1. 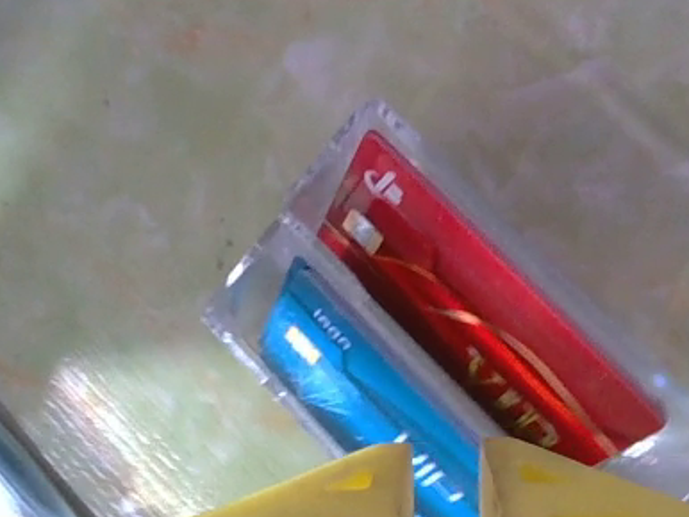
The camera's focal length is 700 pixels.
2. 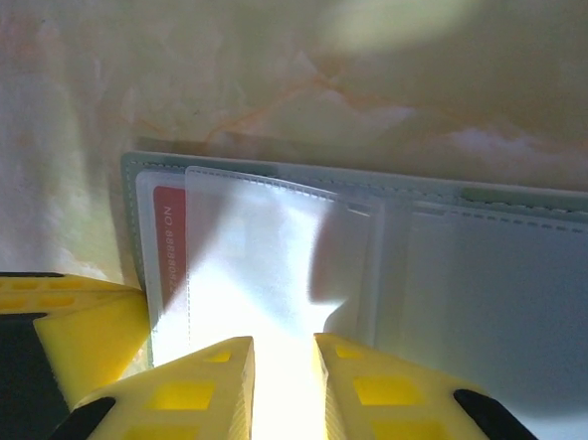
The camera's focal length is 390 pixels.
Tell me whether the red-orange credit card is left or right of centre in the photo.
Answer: Left
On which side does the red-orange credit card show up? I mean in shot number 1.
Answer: Right
